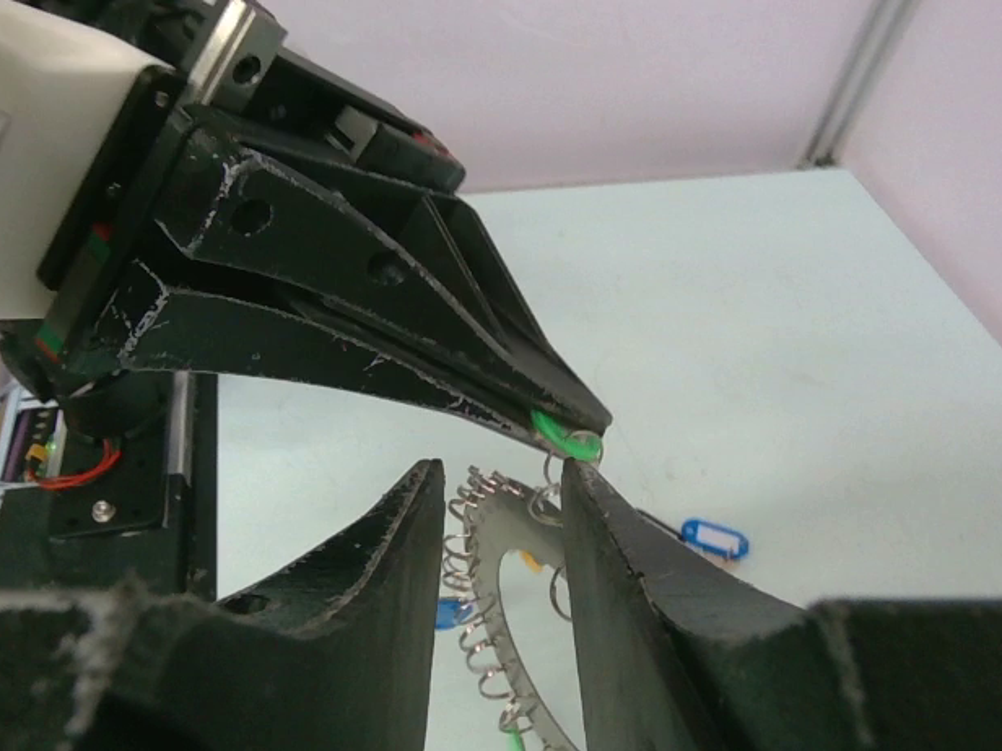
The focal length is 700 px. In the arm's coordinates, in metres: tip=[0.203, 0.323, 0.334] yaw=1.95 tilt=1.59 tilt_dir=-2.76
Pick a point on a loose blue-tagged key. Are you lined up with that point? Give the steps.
Loose blue-tagged key: pixel (713, 537)
Spot straight below the gripper: below the picture
Error right in the picture ≈ 0.176 m
Error up in the picture ≈ 0.163 m
Picture right, in the arm's axes = (cos(yaw), sin(yaw)) = (cos(1.95), sin(1.95)) = (-0.370, 0.929)
Picture up, in the arm's axes = (-sin(yaw), cos(yaw)) = (-0.929, -0.370)
Move = error right × picture right + error up × picture up = 0.176 × (-0.370, 0.929) + 0.163 × (-0.929, -0.370) = (-0.217, 0.103) m
New position = tip + move = (0.203, 0.323) + (-0.217, 0.103) = (-0.014, 0.426) m
Distance to move = √((-0.217)² + 0.103²) = 0.240 m
Lined up (within 0.02 m)? 0.240 ≥ 0.02, so no
